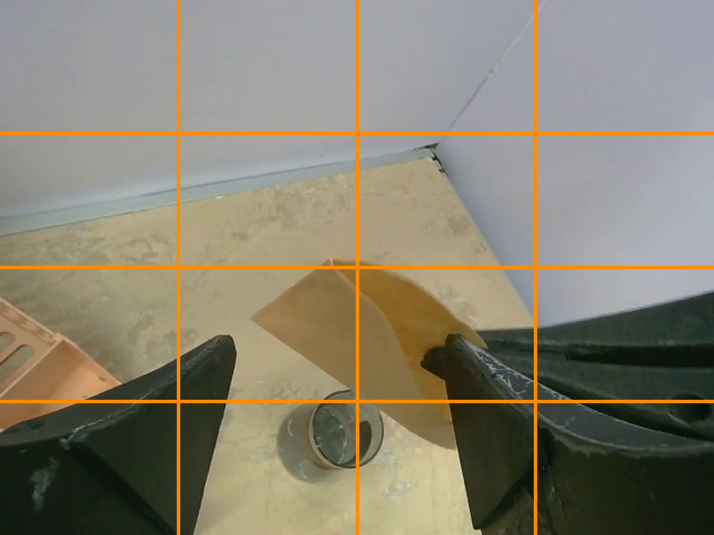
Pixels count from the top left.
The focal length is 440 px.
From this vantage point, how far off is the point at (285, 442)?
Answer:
0.508 meters
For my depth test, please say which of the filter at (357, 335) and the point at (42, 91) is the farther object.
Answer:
the point at (42, 91)
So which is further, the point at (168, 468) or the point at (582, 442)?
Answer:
the point at (168, 468)
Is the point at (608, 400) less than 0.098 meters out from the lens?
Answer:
no
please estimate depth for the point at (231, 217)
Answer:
0.614 meters
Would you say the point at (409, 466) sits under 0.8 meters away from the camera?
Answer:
yes
